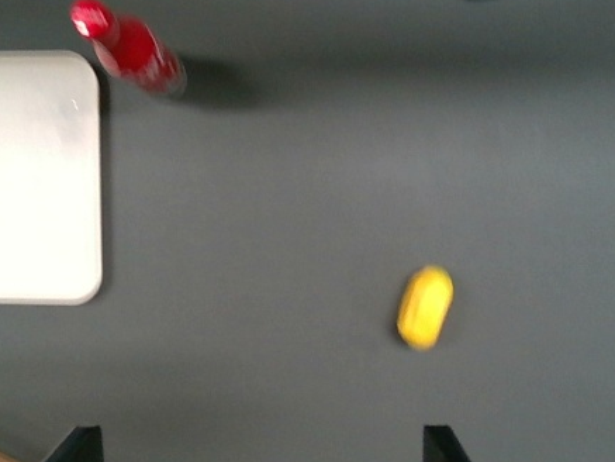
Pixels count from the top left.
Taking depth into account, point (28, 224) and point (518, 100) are 21.6 inches apart.
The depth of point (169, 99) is 22.9 inches.
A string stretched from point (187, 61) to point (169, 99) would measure 1.8 inches.
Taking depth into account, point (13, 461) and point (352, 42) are 23.6 inches apart.
